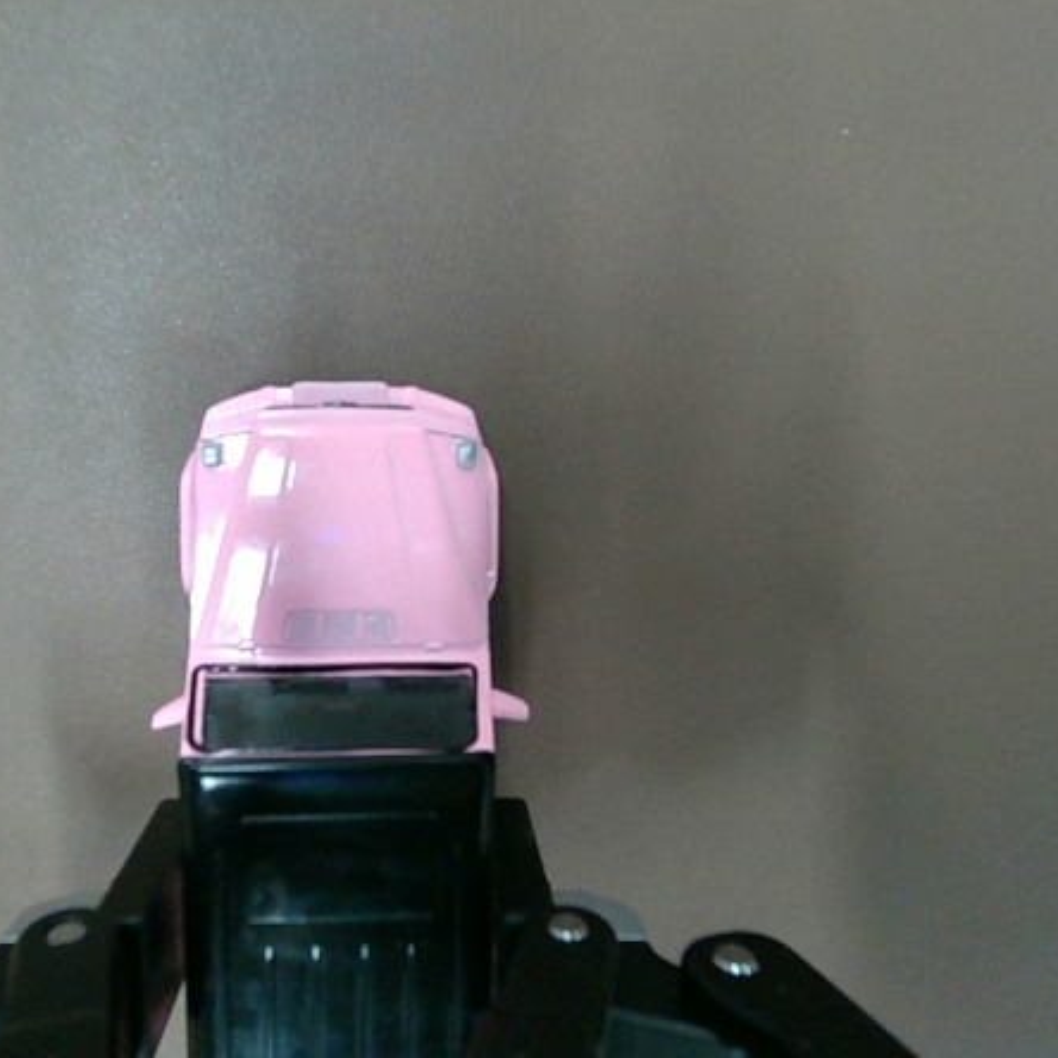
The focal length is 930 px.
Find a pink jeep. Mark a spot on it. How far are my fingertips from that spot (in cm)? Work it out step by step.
Where the fingertips would meet: pixel (340, 845), depth ≈ 16.4 cm
Pink jeep: pixel (334, 499), depth ≈ 14.2 cm
Forward = object depth − fingertip depth = 14.2 − 16.4 = -2.2 cm
Right of the fingertips ≈ 0.1 cm
Down from the fingertips ≈ -6.2 cm
Distance = √(forward² + right² + down²) = √((-2.2)² + 0.1² + (-6.2)²) = 6.6 cm
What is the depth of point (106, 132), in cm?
15.9
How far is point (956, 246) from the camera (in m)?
0.168
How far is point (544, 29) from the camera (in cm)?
16.1
